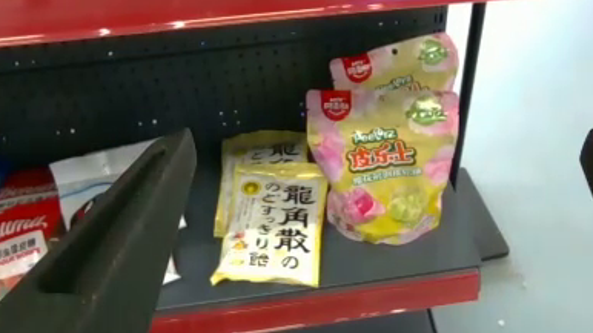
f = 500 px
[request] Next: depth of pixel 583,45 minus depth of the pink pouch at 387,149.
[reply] Around 45.5 inches
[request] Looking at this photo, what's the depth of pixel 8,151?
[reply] Around 32.2 inches
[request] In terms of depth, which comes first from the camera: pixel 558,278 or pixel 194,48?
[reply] Pixel 194,48
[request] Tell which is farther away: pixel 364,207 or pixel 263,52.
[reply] Pixel 263,52
